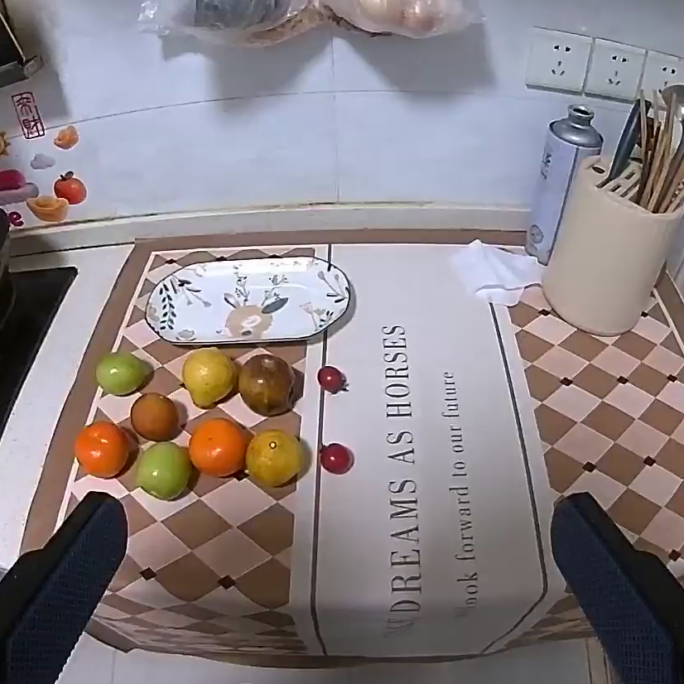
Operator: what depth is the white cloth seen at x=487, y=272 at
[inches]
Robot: 27.5 in
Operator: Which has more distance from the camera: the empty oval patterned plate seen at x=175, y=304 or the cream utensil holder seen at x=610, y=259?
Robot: The empty oval patterned plate
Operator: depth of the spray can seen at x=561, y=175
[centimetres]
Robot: 61.5 cm
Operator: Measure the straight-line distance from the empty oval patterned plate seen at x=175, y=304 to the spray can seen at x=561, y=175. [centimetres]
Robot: 55.6 cm
